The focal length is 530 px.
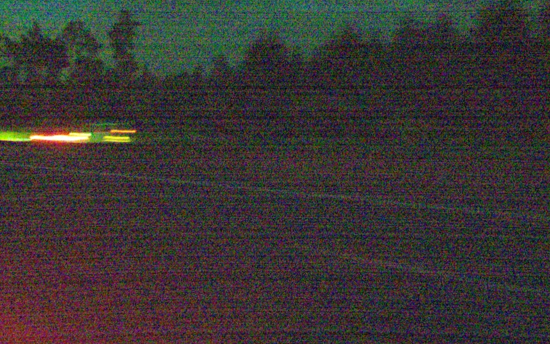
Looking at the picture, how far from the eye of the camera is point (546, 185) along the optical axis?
29.7 ft

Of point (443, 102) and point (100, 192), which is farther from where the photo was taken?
point (443, 102)

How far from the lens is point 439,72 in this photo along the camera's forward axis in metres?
52.2

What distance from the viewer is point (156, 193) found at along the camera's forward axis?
11.6 m

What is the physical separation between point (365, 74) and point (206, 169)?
4798cm

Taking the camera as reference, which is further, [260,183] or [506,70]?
[506,70]

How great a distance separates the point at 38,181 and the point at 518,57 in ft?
159

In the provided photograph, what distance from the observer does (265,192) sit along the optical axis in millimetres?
11229

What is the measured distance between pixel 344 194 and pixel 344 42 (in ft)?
192

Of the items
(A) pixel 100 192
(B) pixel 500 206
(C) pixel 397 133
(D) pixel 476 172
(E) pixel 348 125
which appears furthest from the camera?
(E) pixel 348 125

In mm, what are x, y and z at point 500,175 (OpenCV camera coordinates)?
(4078, 50, 9600)

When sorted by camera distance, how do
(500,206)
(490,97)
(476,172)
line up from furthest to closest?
1. (490,97)
2. (476,172)
3. (500,206)

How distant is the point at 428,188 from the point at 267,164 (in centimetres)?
439

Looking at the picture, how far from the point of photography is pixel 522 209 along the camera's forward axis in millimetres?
8610

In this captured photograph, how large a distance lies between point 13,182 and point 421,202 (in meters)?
10.8

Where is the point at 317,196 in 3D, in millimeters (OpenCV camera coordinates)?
(849, 459, 10622)

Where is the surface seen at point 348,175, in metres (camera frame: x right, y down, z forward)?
(1.62, 0.07, 11.73)

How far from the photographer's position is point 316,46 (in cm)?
7132

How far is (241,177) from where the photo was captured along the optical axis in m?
13.8

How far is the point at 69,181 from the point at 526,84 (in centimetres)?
4821

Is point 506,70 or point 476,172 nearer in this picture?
point 476,172

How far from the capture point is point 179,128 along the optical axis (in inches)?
2808

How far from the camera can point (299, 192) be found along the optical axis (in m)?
11.3
